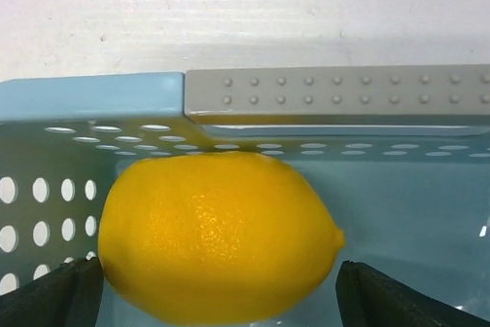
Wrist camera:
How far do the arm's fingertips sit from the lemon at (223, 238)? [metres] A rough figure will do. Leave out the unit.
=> 0.03
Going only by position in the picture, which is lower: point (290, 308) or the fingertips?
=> point (290, 308)
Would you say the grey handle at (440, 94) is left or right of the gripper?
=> right
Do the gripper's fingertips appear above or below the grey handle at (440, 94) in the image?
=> below
